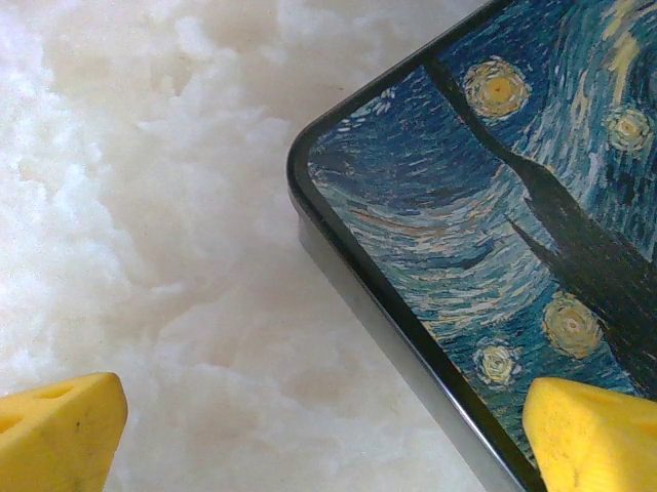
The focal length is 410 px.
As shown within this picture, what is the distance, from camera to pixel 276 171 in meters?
0.188

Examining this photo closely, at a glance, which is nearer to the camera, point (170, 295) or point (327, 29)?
point (170, 295)

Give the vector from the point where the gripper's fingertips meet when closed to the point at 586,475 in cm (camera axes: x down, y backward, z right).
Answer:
(0.8, 1.9, 4.8)

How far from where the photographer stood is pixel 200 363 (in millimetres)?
173

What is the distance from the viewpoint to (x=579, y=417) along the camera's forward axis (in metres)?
0.076

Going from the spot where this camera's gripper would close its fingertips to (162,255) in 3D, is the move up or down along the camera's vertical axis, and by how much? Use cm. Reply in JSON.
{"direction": "up", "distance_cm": 3.1}

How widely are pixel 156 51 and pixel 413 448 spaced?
0.715ft

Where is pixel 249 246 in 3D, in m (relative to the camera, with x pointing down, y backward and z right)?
(-0.001, -0.182, -0.032)

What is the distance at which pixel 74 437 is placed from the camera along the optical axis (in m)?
0.077

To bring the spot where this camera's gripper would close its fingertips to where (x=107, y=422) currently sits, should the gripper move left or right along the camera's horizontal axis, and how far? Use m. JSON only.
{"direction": "left", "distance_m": 0.048}

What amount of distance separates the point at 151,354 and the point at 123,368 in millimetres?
13

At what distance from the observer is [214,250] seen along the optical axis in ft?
0.593

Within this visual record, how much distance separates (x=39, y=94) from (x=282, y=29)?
11.9 centimetres

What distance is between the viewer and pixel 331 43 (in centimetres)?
19.8

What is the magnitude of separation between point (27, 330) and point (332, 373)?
5.22 inches

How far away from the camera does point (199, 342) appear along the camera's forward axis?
17.5 centimetres

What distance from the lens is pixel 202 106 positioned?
7.49 inches

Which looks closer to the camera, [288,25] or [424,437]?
[424,437]

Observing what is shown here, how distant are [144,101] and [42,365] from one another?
12.6cm

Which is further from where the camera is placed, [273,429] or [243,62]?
[243,62]

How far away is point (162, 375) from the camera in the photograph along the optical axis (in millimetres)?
172

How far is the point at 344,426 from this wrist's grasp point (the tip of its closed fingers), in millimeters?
90

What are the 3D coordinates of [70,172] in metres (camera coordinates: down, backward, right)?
(-0.035, -0.183, -0.115)

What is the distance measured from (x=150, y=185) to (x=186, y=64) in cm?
6.2

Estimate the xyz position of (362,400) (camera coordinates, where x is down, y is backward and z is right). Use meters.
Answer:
(0.065, -0.175, 0.018)
